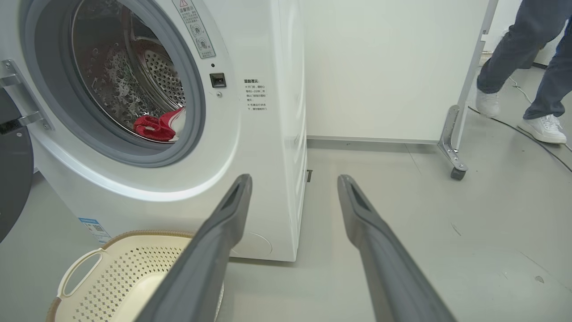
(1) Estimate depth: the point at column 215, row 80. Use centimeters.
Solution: about 31.6 cm
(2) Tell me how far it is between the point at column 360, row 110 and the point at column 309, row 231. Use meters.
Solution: about 0.521 m
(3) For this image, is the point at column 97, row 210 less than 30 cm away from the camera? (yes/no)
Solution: no
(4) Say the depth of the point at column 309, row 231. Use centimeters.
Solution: about 63.4 cm
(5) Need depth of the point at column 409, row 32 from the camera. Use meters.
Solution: about 0.684 m
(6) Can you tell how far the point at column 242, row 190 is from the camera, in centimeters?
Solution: about 9.1 cm
